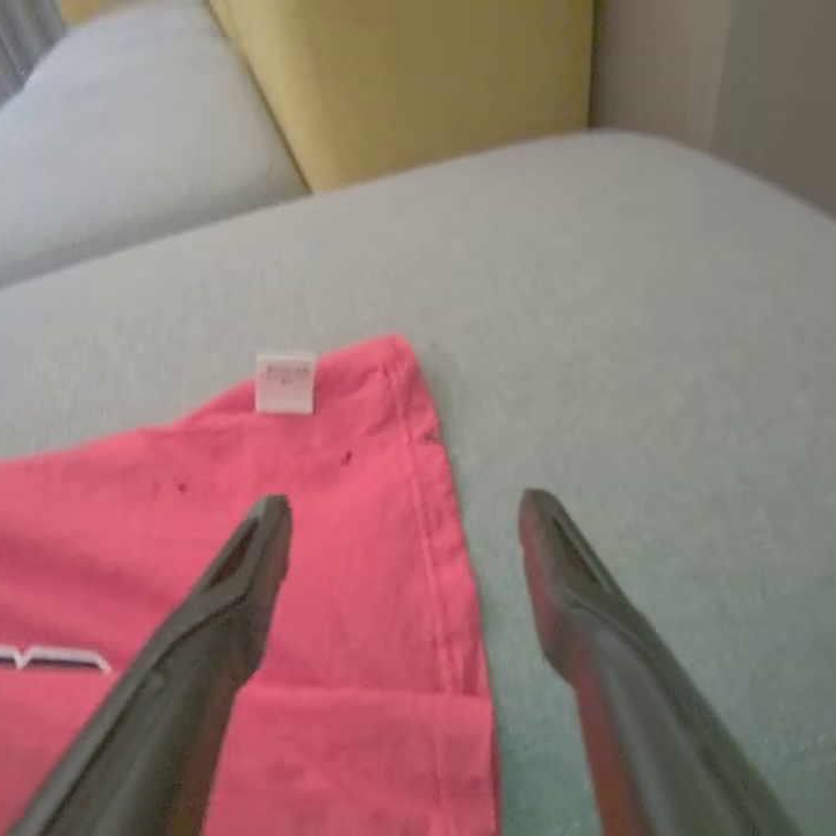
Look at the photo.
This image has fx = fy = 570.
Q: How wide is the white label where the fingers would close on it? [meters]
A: 0.025 m
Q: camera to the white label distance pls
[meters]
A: 0.249 m
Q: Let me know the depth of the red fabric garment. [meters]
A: 0.221 m
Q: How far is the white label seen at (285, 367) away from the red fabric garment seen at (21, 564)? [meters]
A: 0.130 m
